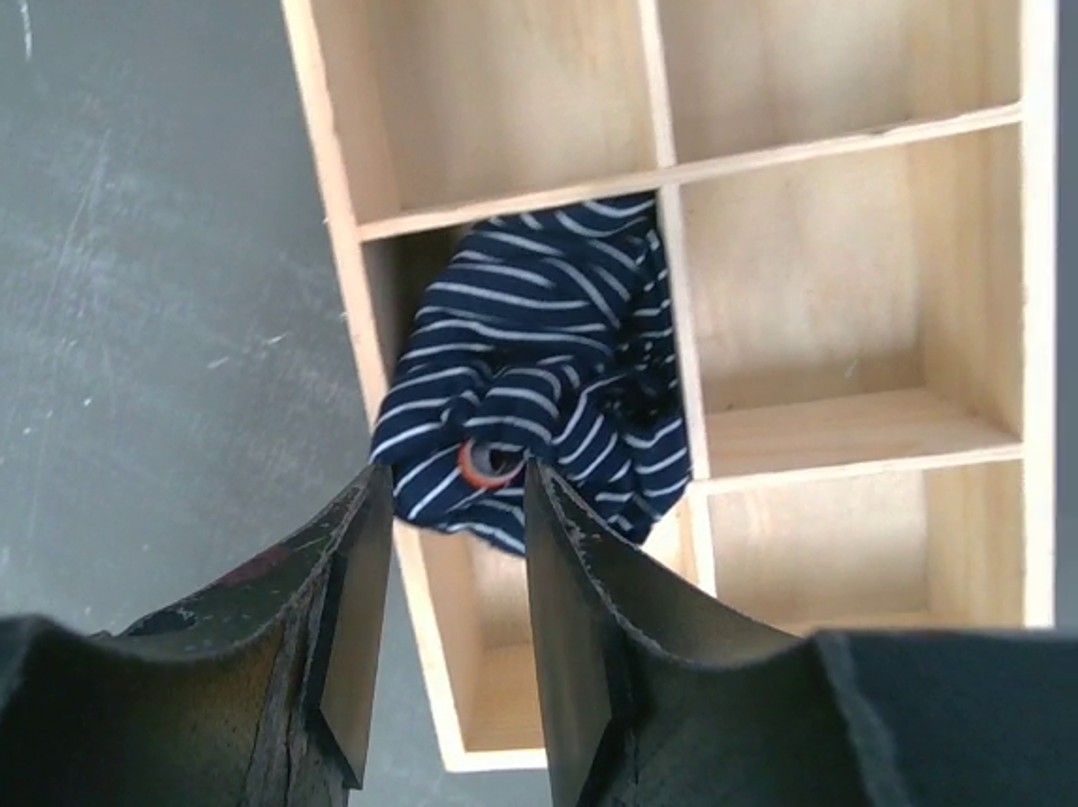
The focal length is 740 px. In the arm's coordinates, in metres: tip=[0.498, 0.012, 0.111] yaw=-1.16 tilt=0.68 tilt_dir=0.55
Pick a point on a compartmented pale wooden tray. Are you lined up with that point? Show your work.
Compartmented pale wooden tray: at (824, 89)
Where the gripper would land if lowered vertically: (467, 453)
Offset right in the image ~ 0.092 m
Offset up in the image ~ 0.088 m
Image right, in the arm's axes = (cos(yaw), sin(yaw)) = (cos(-1.16), sin(-1.16)) = (0.399, -0.917)
Image up, in the arm's axes = (-sin(yaw), cos(yaw)) = (0.917, 0.399)
Move = offset right * image right + offset up * image up = 0.092 * (0.399, -0.917) + 0.088 * (0.917, 0.399) = (0.117, -0.049) m
Target = tip + move = (0.498, 0.012) + (0.117, -0.049) = (0.615, -0.037) m
Length of the move = sqrt(0.117**2 + (-0.049)**2) = 0.127 m
Lined up (within 0.02 m)? 0.127 >= 0.02, so no
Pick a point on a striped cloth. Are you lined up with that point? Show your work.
Striped cloth: at (540, 354)
Where the gripper would land if lowered vertically: (467, 453)
Offset right in the image ~ 0.015 m
Offset up in the image ~ 0.021 m
Image right, in the arm's axes = (cos(yaw), sin(yaw)) = (cos(-1.16), sin(-1.16)) = (0.399, -0.917)
Image up, in the arm's axes = (-sin(yaw), cos(yaw)) = (0.917, 0.399)
Move = offset right * image right + offset up * image up = 0.015 * (0.399, -0.917) + 0.021 * (0.917, 0.399) = (0.025, -0.005) m
Target = tip + move = (0.498, 0.012) + (0.025, -0.005) = (0.523, 0.007) m
Length of the move = sqrt(0.025**2 + (-0.005)**2) = 0.025 m
Lined up (within 0.02 m)? 0.025 >= 0.02, so no
